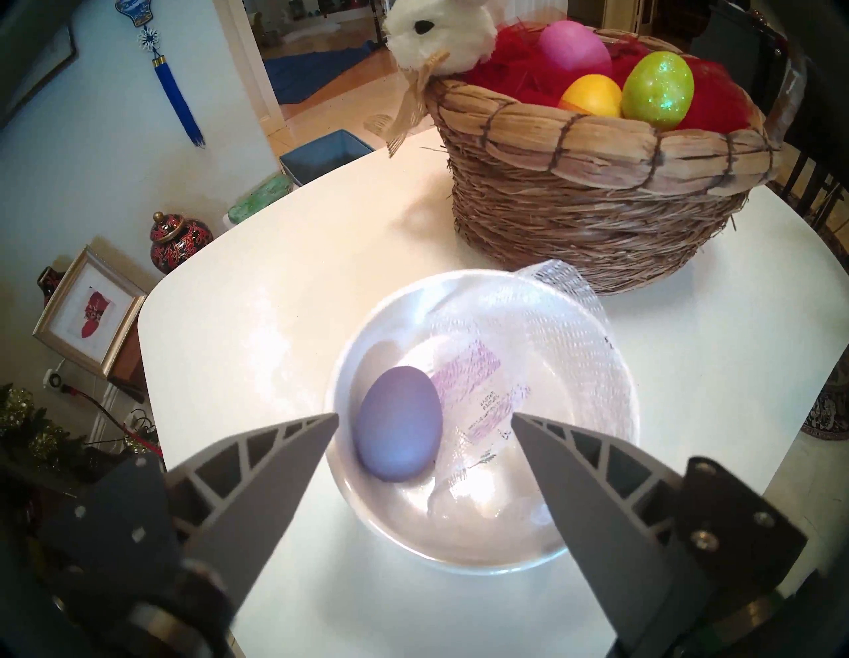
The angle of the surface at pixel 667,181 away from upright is 2°.
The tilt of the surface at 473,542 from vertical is 31°.
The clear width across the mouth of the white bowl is 12.5 centimetres.
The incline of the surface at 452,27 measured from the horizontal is 76°.
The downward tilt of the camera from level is 57°.
